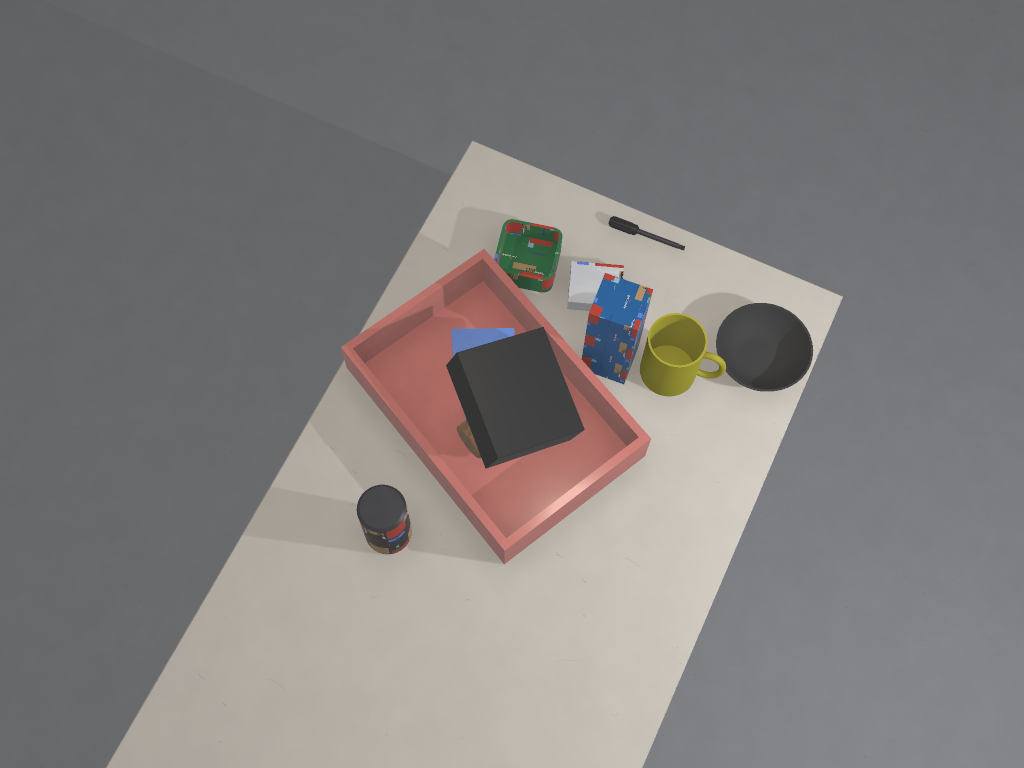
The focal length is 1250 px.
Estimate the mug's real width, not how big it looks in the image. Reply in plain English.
To fit around the mug, the fingers should spread 0.3 feet.

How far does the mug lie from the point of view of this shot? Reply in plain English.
The mug has a depth from the camera of 6.2 feet.

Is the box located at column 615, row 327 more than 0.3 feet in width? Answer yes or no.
no

